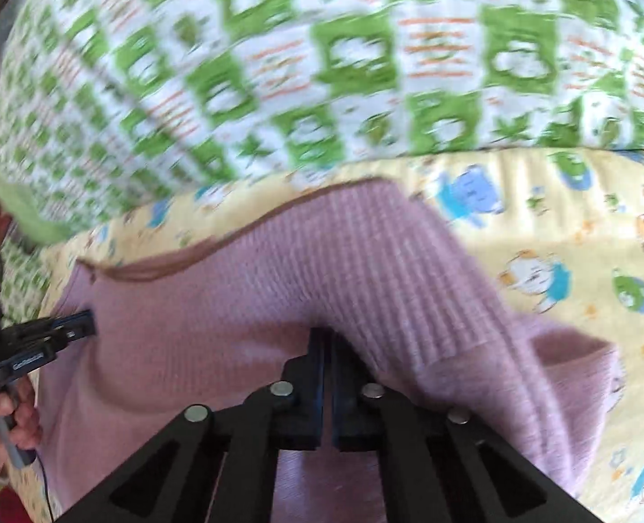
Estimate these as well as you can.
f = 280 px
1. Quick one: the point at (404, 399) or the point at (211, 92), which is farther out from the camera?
point at (211, 92)
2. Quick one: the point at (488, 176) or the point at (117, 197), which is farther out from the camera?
point at (117, 197)
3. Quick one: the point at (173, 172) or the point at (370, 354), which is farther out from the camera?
point at (173, 172)
